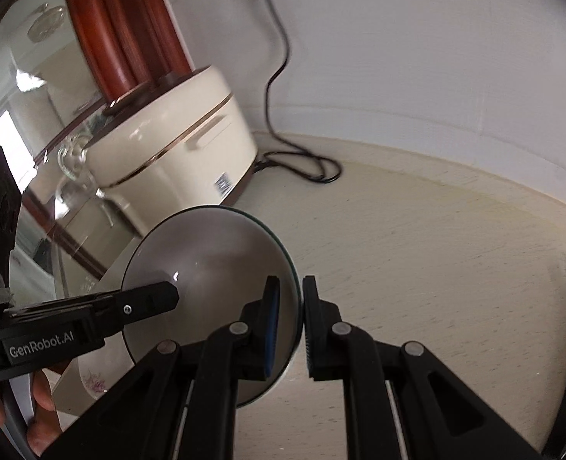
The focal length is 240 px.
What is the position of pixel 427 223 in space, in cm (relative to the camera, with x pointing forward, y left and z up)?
(27.2, -19.0, 0.8)

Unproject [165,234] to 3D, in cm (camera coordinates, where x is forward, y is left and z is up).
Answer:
(13.7, 7.5, -0.3)

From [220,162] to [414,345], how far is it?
0.324 metres

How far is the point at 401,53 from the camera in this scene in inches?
8.07

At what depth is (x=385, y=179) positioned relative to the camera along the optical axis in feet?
1.111

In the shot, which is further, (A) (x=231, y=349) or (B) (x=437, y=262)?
(B) (x=437, y=262)

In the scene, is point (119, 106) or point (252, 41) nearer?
point (119, 106)

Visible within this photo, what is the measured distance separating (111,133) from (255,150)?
0.830 ft

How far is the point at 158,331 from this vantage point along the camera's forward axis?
0.431ft

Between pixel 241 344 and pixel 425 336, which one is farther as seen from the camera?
pixel 425 336

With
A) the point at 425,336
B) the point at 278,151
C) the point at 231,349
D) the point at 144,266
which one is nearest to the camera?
the point at 231,349

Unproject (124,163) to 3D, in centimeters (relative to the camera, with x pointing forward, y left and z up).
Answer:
(22.8, 18.8, 7.7)

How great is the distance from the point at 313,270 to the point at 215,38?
438 mm

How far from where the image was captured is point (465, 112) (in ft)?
0.689

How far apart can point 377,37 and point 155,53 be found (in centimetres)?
44.3

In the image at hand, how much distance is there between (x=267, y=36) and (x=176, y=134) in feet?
0.707

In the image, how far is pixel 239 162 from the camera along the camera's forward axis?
0.362 metres

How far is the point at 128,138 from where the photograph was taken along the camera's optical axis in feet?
0.703

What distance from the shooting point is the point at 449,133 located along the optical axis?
0.810ft

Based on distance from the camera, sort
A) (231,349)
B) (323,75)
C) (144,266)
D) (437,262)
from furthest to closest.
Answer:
(323,75)
(437,262)
(144,266)
(231,349)

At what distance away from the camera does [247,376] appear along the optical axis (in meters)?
0.065

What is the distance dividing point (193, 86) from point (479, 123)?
38.0cm

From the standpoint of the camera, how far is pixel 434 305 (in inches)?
8.16
